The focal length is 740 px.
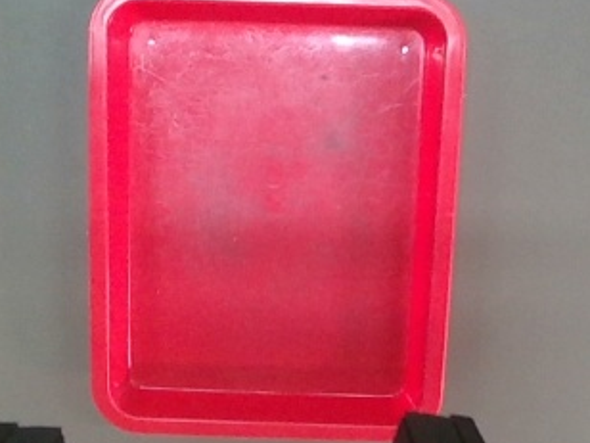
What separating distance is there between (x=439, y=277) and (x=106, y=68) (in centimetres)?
28.4

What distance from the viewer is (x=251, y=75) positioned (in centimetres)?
54.5

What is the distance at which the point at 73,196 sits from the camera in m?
0.562

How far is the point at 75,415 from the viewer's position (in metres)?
0.594

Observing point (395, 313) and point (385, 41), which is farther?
point (395, 313)

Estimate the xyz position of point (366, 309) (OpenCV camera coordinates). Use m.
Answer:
(0.055, 0.068, 0.577)

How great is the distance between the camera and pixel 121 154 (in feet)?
1.790

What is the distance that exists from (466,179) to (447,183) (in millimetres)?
29

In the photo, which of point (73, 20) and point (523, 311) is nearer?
point (73, 20)

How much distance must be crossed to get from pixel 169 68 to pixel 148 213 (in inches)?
4.36

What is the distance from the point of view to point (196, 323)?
578 millimetres

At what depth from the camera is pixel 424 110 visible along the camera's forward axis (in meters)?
0.549

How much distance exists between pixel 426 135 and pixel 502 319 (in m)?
0.156

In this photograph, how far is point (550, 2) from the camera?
21.16 inches

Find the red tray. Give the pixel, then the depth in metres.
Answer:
(272,206), 0.563 metres

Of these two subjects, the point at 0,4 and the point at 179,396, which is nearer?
the point at 0,4

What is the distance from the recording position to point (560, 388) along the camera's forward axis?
59.1 centimetres

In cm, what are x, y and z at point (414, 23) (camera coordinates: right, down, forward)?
(8.6, -14.3, 53.3)
